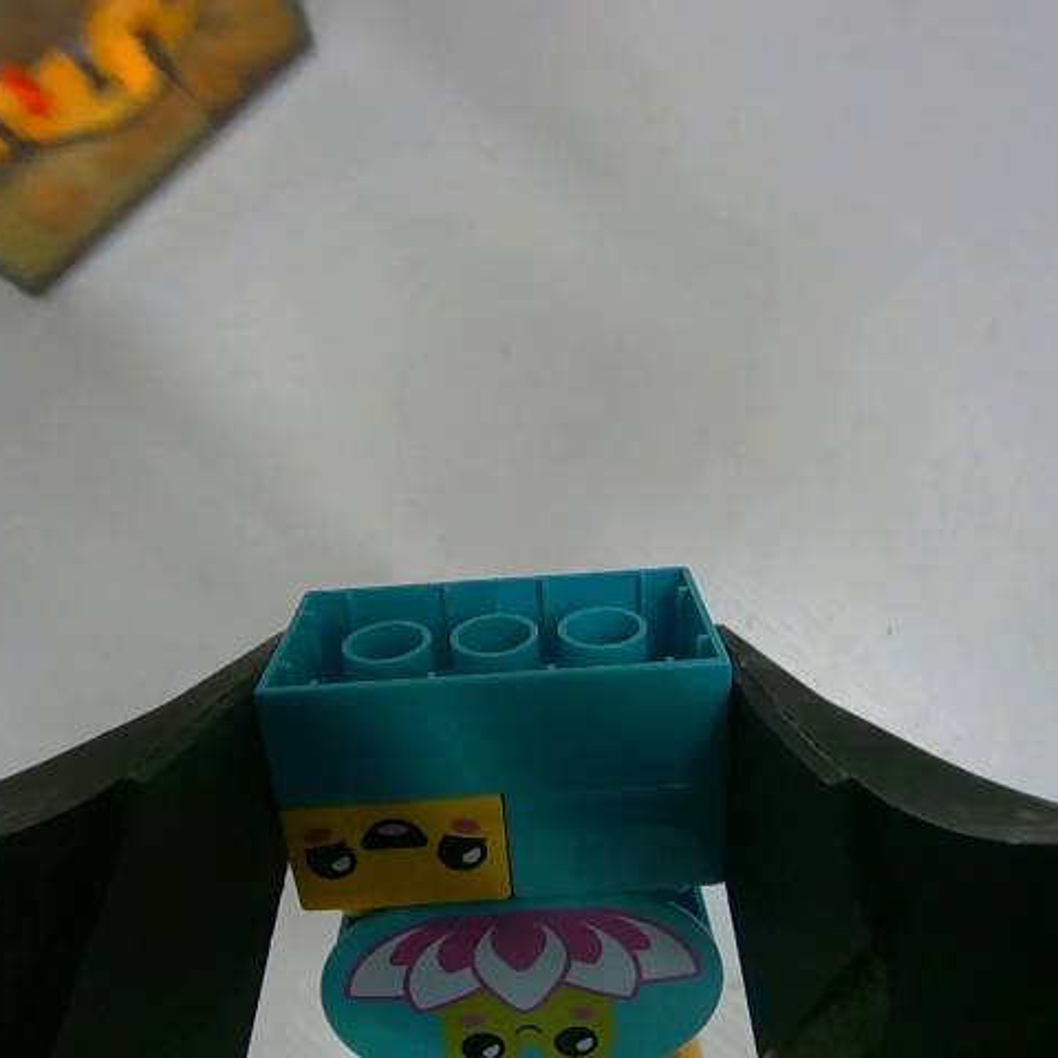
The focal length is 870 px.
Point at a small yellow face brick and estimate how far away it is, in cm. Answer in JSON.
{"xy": [364, 858], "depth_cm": 12.1}
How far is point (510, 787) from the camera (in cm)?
11.7
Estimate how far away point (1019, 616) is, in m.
0.314
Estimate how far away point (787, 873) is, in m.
0.093
